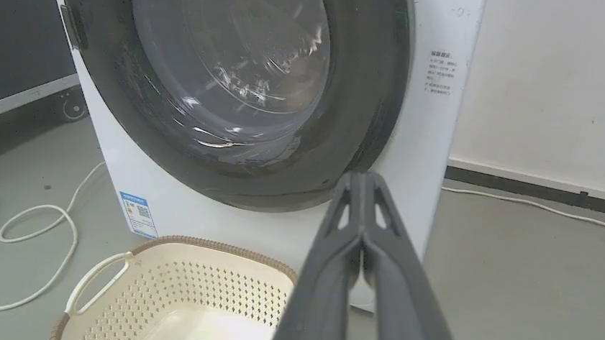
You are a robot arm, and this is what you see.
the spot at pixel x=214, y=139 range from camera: 55.4 cm
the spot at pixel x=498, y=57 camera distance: 79.6 cm
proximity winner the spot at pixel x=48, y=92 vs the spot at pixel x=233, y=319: the spot at pixel x=233, y=319
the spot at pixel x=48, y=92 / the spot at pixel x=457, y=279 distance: 134.0 cm
